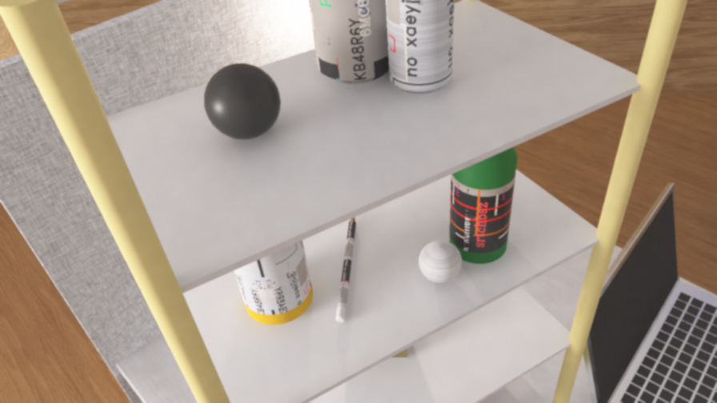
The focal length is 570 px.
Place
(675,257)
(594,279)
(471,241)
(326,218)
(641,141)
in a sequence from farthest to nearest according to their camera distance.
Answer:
(675,257) > (594,279) > (471,241) > (641,141) > (326,218)

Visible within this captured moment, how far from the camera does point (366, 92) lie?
483 millimetres

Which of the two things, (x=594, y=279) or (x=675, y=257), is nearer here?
(x=594, y=279)

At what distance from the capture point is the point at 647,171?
2535 mm

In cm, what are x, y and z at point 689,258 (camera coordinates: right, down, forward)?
(123.5, 21.4, 213.9)

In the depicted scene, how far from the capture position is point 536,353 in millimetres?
675

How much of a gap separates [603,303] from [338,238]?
1.212 feet

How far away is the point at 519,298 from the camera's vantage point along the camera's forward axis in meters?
0.739

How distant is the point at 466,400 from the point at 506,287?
17.7 centimetres

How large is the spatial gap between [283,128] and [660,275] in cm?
69.1

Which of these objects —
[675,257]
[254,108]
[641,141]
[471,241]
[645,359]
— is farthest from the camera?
[675,257]

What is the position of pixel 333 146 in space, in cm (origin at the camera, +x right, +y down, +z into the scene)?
(-1.9, -4.1, 42.7)

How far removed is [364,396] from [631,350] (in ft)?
1.401

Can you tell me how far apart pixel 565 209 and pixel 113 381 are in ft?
5.926

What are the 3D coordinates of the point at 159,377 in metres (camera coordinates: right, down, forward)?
(-0.314, 0.277, 0.905)

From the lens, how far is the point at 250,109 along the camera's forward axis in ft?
1.336

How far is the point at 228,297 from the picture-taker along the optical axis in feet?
1.814

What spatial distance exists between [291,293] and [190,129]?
0.165m

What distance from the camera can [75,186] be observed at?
75.1cm

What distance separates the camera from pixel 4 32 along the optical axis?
50.21 inches

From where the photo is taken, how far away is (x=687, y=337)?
866 millimetres

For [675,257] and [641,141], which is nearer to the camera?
[641,141]

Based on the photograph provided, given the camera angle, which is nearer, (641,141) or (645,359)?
(641,141)
